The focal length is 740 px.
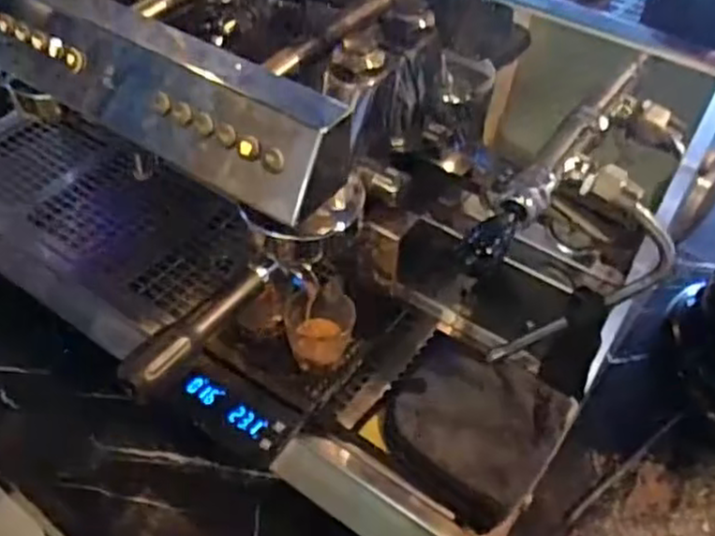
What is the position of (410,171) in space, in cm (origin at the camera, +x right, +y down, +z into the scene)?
(4.3, -7.8, 60.2)

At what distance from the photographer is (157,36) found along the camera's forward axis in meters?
0.503

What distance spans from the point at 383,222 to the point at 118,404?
0.364m

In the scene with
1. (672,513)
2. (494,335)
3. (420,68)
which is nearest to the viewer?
(420,68)

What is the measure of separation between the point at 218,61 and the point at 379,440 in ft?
1.064

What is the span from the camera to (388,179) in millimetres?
573

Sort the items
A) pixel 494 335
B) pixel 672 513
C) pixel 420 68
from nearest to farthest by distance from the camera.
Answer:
pixel 420 68 → pixel 494 335 → pixel 672 513

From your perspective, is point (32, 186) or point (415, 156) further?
point (32, 186)

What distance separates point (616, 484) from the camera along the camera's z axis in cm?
76.3

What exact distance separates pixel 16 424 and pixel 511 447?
1.729 feet

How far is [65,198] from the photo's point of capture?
0.798 metres

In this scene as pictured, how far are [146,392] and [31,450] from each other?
0.136 metres

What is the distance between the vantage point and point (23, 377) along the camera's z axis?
2.663 feet

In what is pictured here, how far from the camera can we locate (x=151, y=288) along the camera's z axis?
2.368ft

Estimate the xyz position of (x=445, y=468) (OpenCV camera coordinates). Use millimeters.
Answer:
(69, 158, 586)

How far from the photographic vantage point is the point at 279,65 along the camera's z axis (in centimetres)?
55.7

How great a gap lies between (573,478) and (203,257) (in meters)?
0.441

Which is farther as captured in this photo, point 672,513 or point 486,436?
point 672,513

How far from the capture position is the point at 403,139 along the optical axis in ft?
1.924

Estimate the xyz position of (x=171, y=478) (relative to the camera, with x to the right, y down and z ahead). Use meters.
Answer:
(-0.188, 0.212, 0.732)

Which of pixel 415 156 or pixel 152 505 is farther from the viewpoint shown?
pixel 152 505

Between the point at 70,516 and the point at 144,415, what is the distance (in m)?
0.120

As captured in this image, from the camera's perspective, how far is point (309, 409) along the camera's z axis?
608 mm
